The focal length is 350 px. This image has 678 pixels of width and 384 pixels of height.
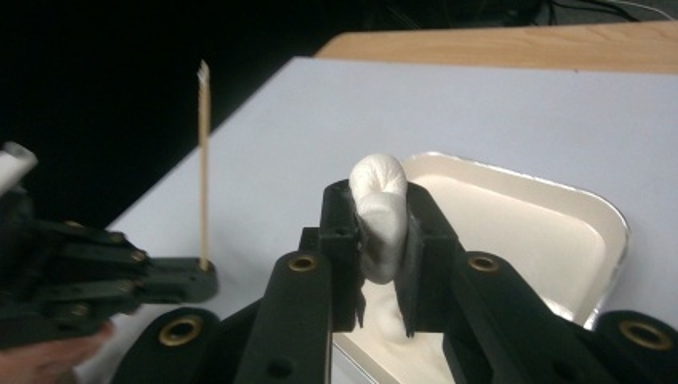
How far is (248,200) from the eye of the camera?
1.176 feet

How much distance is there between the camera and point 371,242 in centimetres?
9.4

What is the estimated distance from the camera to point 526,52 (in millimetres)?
349

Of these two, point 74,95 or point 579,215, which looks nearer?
point 579,215

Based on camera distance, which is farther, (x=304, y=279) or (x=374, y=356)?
(x=374, y=356)

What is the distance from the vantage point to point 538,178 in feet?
0.681

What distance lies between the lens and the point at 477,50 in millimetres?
388

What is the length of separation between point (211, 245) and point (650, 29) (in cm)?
43.6

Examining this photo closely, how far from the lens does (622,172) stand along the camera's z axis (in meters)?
0.208

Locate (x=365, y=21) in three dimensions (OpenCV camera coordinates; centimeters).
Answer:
(10.1, -63.4, 129.2)

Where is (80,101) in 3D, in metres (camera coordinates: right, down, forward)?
(-0.657, -0.230, 0.879)

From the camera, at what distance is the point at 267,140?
0.423 m

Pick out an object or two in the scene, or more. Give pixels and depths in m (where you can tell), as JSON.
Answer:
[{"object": "skewer", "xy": [203, 168]}, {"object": "tray", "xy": [512, 216], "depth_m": 0.218}, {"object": "white marshmallow", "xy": [379, 188]}]

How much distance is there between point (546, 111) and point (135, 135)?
102.5 cm

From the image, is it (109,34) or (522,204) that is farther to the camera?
(109,34)

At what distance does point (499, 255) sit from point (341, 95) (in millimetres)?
276

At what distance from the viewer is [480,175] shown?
0.775 feet

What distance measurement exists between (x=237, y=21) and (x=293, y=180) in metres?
0.881
